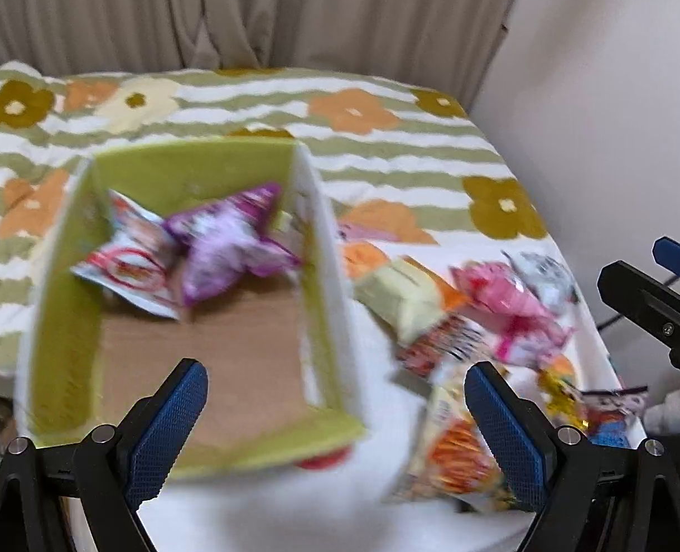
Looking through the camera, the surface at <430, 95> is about 45.3in away.
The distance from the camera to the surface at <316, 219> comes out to 12.5in.
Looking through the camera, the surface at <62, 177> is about 23.4in away.
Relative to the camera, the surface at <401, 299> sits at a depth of 12.9in.
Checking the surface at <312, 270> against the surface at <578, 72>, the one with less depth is the surface at <312, 270>.
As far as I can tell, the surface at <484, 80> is 45.7in from the camera.
